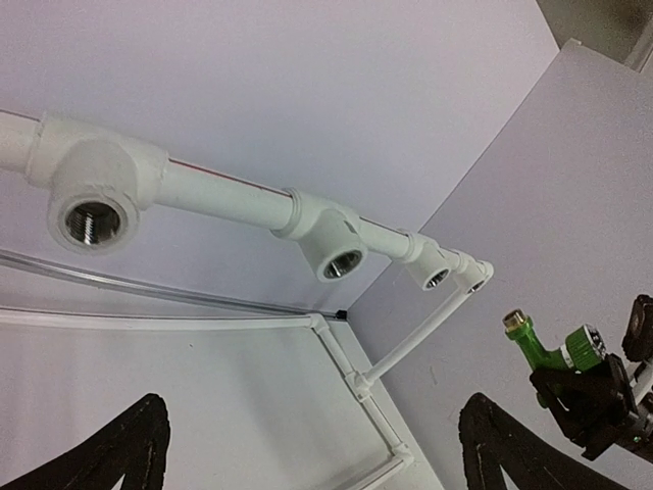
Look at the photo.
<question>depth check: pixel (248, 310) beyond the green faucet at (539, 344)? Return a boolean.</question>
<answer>true</answer>
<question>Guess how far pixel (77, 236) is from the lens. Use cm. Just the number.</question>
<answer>11.3</answer>
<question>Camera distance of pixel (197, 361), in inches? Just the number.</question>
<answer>21.1</answer>
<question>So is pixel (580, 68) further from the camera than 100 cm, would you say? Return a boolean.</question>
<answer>false</answer>
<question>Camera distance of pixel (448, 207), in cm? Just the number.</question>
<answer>81.7</answer>
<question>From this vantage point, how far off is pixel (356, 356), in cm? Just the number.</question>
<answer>81.9</answer>
